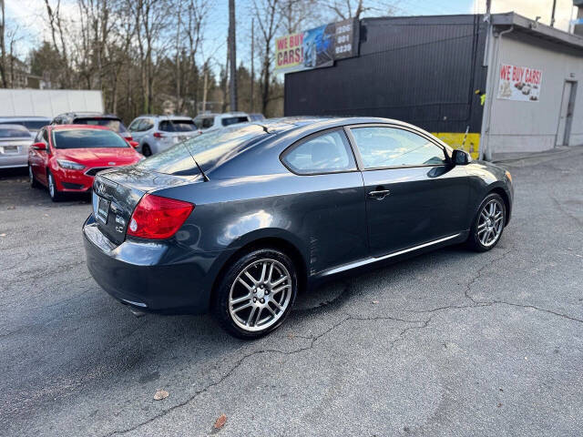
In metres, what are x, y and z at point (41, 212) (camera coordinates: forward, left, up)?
(7.23, 4.26, 0.10)

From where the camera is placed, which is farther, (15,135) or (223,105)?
(223,105)

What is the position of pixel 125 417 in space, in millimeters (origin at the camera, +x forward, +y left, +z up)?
(2352, 922, -1103)

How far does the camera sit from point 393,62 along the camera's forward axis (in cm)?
1617

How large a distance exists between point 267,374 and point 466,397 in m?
1.21

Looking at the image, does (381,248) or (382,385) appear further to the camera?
(381,248)

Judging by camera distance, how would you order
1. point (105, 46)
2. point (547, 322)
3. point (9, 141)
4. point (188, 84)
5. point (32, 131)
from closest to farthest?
1. point (547, 322)
2. point (9, 141)
3. point (32, 131)
4. point (105, 46)
5. point (188, 84)

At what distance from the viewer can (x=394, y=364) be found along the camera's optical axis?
9.20ft

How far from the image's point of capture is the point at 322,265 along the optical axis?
3.40 meters

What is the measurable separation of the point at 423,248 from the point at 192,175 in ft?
7.80

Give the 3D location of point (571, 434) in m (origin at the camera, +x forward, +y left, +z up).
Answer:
(2.19, -1.45, -1.12)

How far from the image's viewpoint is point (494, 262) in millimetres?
4598

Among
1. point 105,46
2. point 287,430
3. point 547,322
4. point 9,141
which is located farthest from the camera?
point 105,46

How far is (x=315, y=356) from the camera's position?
2.91 metres

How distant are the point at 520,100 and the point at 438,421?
595 inches

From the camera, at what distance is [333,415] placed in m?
2.35

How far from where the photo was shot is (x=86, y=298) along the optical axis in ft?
12.6

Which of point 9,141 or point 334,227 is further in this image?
point 9,141

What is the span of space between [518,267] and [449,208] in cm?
101

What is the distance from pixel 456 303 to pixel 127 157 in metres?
6.68

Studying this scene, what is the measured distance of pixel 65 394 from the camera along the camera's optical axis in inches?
100

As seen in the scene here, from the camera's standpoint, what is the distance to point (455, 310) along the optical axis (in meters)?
3.52

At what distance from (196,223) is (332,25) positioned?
1827cm
